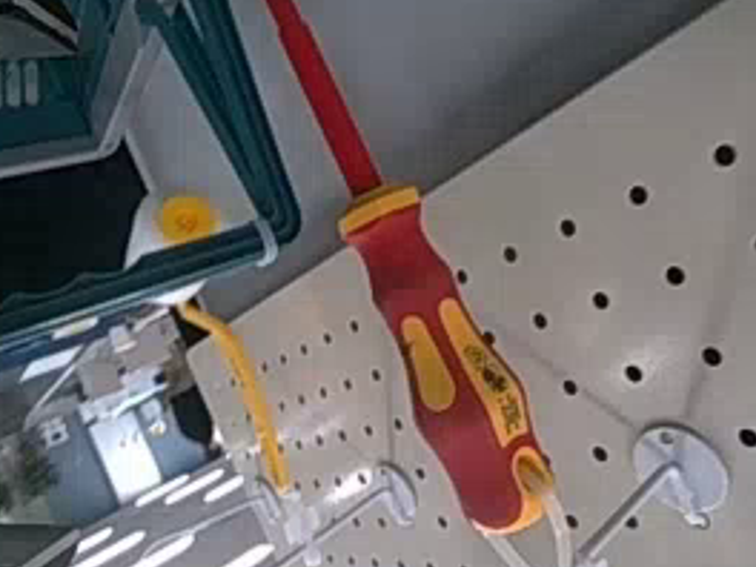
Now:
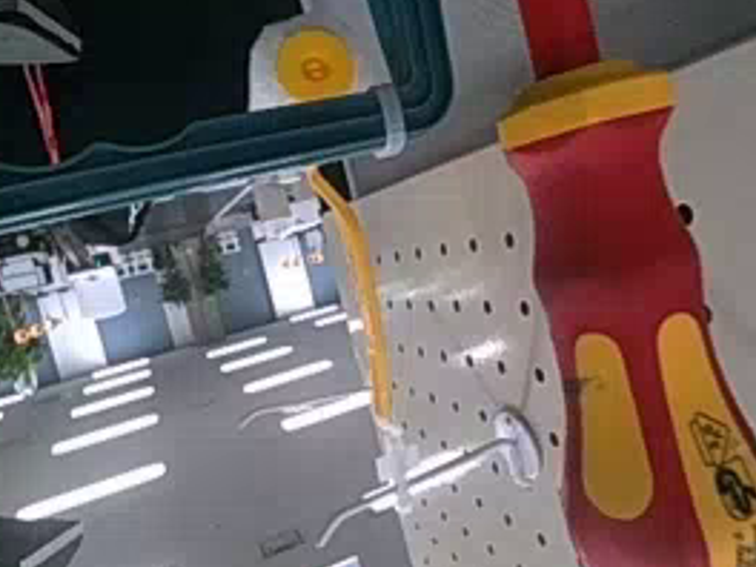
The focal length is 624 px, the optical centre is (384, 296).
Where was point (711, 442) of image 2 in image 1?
[477, 358]
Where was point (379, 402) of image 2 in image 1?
[275, 469]
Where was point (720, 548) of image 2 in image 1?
[493, 410]
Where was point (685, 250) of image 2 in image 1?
[444, 270]
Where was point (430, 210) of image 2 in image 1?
[288, 320]
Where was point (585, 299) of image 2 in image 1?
[399, 299]
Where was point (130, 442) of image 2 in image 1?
out of view
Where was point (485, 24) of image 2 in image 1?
[305, 177]
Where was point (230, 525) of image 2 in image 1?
out of view
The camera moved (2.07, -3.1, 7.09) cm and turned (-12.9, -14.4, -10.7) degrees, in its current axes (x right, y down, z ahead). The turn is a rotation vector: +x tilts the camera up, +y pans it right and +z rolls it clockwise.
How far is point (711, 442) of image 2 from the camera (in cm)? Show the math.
Same point in image 1: (477, 358)
Lens distortion: small
With the camera's turn undone = (477, 358) rotated by (12.9, 14.4, 10.7) degrees = (646, 249)
Parallax in y = 249 − 442 = -193 px
Pixels from centre = 249 − 296 = -47 px
Depth = (focal length × move down − pixels from centre × move ahead) / parallax = (624 × (-3.1) − (-47) × 7.09) / (-193) = (-1934.4 − (-333.23)) / (-193) = -1601.17 / (-193) = 8.3 cm
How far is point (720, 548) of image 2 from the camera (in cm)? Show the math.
Same point in image 1: (493, 410)
Lens distortion: small
With the camera's turn undone = (493, 410) rotated by (12.9, 14.4, 10.7) degrees = (650, 306)
Parallax in y = 306 − 548 = -242 px
Pixels from centre = 306 − 296 = 10 px
Depth = (focal length × move down − pixels from centre × move ahead) / parallax = (624 × (-3.1) − 10 × 7.09) / (-242) = (-1934.4 − 70.9) / (-242) = -2005.3 / (-242) = 8.3 cm
